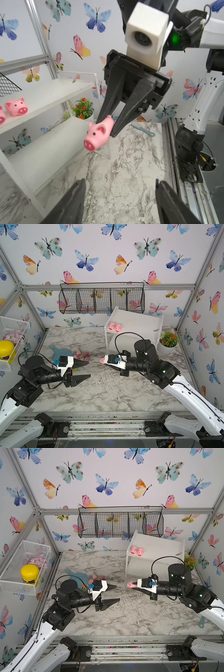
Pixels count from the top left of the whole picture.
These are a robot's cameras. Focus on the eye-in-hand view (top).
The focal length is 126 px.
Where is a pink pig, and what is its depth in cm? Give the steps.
Position in the image: (97, 133)
Opposite edges: (87, 129), (109, 136)
Span in the image = √((109 − 87)² + (136 − 129)²) = 23 px
Physical span ≈ 2.5 cm
Depth = focal length × physical span ÷ span in the image = 126 × 2.5 ÷ 23 = 13.7 cm
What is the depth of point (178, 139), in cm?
46.8
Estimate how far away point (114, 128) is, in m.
0.152
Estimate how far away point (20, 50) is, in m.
0.612
